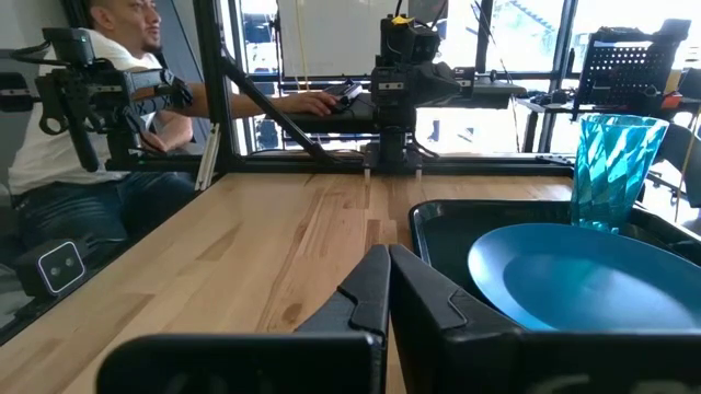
- In this picture, how far from the camera is the spot at pixel <331, 251> in centimeters?
- 46.9 centimetres.
- Find the real distance, not the image one, between the spot at pixel <624, 152> and the spot at pixel <408, 113>. Answer in centimeters.
- 37.2 centimetres.
- Which is further off, the spot at pixel <408, 113> or the spot at pixel <624, 152>?
- The spot at pixel <408, 113>.
- How far does the spot at pixel <315, 157> lie from the point of view of this shot in centimeters?
- 76.0 centimetres.
- If I'm looking through this camera, how far away is the spot at pixel <563, 293> in centimeters?
- 37.1 centimetres.
- What's the z-distance of the spot at pixel <613, 33> from the camera in centimeters?
- 199.5 centimetres.
